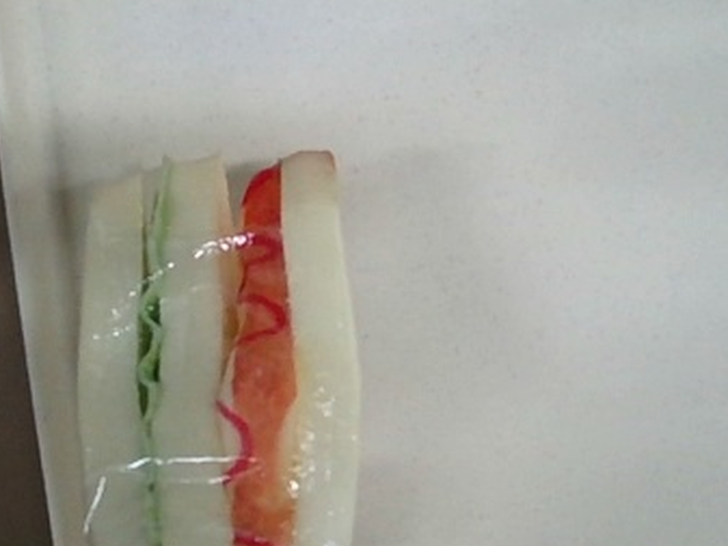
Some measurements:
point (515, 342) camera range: 231 millimetres
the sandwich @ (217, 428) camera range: 125 millimetres
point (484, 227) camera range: 222 millimetres
